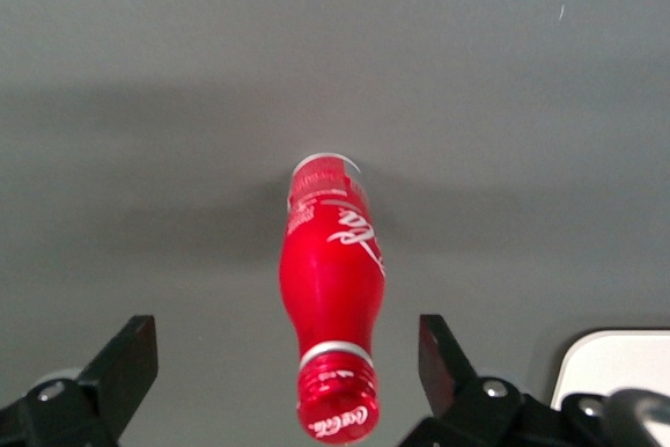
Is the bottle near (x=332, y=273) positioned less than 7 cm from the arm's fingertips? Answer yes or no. yes
